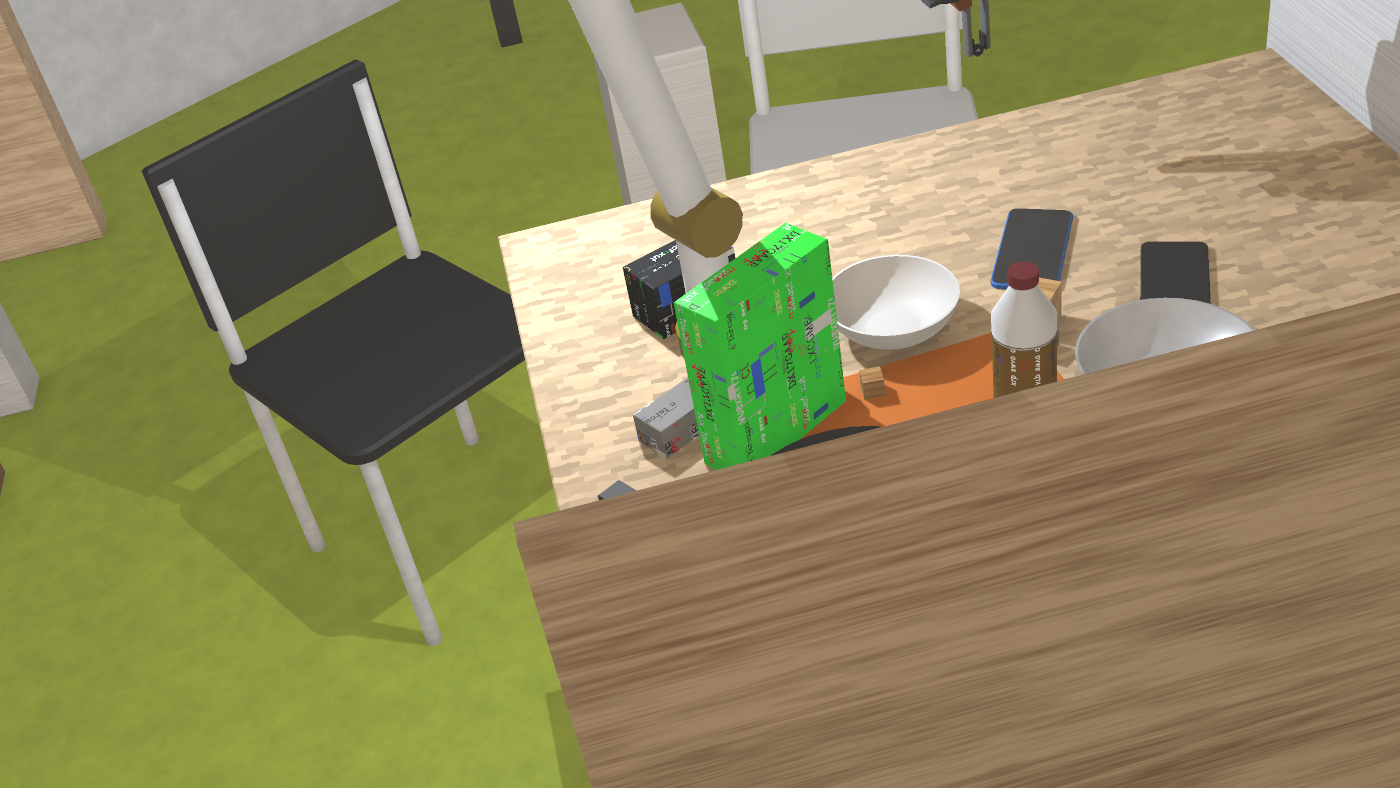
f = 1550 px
Between the phone located at (1033, 243) and the bottle located at (1023, 334), the greater distance from the camera belongs to the phone.
The straight-line distance between the phone located at (1033, 243) and the bottle located at (1023, 334) is thirty-four centimetres.
From the lens, the spot at (464, 778) is about two hundred forty-nine centimetres away.
The distance from the block located at (872, 383) to the spot at (1057, 303) is twenty-three centimetres.
The block located at (872, 383) lies at roughly one hundred sixty-five centimetres from the camera.
The camera is separated from the spot at (473, 39) by four hundred sixty-two centimetres.
Between the spot at (743, 404) and the spot at (578, 108), the lens is nearest to the spot at (743, 404).
Along the camera's viewing axis, the spot at (755, 454) is one hundred fifty-eight centimetres out.
